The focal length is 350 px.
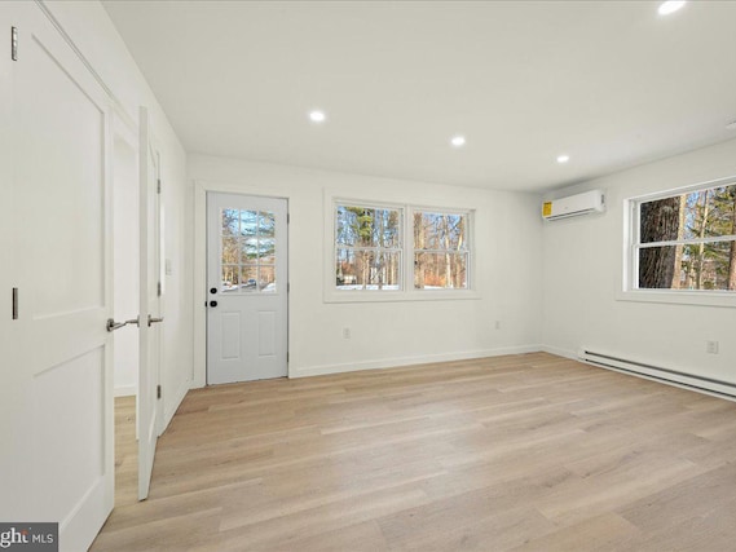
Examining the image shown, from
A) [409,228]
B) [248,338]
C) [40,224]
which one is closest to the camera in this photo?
[40,224]

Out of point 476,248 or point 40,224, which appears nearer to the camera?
point 40,224

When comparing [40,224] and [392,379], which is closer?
[40,224]

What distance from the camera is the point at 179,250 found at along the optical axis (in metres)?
3.34

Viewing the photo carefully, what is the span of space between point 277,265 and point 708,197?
4.60 meters

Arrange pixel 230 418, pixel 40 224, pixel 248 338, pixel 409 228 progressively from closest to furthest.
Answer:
1. pixel 40 224
2. pixel 230 418
3. pixel 248 338
4. pixel 409 228

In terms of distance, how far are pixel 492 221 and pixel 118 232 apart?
4.37 meters

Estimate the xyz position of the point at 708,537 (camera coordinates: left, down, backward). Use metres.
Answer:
(-1.53, 1.17, -1.50)

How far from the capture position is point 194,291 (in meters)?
3.66

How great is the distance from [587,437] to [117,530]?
2.82 metres

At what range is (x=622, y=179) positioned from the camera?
4.03 m

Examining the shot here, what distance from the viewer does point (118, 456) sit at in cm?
234

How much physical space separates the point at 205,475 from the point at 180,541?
515 mm

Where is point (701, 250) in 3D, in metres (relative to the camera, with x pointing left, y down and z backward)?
(-3.47, -0.27, -3.48)

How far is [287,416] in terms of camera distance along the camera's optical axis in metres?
2.89

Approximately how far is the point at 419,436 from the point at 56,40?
2.79 m

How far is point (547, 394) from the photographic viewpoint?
10.8 feet

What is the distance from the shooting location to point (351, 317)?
166 inches

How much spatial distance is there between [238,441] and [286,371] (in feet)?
4.95

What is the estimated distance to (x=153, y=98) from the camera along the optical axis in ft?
8.31

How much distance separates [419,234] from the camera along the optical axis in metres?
4.69

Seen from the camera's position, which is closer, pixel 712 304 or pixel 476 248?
pixel 712 304

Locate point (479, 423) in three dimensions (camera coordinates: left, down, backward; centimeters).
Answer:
(-88, 116, -271)
